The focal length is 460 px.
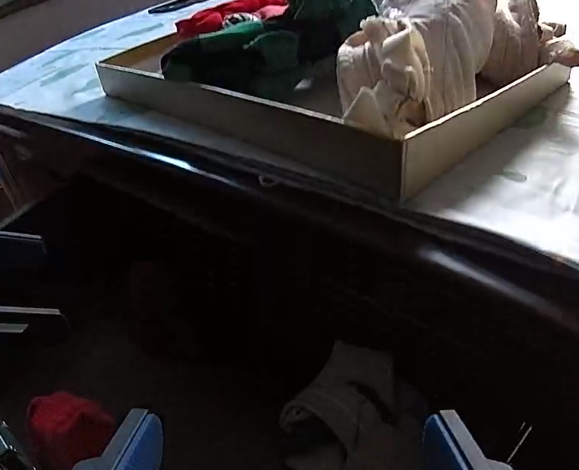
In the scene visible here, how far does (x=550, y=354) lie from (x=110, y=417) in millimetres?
243

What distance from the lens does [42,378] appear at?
0.327 meters

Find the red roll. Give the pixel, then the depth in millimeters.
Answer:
(62,421), 233 millimeters

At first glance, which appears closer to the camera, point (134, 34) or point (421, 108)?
point (421, 108)

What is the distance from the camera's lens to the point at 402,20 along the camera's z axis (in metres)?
0.213

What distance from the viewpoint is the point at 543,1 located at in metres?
2.167

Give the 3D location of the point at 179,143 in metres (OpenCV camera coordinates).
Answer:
(-0.064, -0.054, 0.262)

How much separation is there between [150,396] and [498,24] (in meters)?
0.353

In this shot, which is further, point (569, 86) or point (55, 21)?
point (55, 21)

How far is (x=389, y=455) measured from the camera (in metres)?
0.223

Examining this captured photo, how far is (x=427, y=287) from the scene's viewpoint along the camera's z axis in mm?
178

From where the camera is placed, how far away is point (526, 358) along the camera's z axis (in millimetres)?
163

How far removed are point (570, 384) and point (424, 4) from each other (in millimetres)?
203

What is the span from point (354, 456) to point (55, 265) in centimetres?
31.8

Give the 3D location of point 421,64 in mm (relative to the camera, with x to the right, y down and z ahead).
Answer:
(56, -75, 187)

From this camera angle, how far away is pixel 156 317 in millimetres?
344

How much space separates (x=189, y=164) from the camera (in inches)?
9.77

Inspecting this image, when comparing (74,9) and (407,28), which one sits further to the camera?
(74,9)
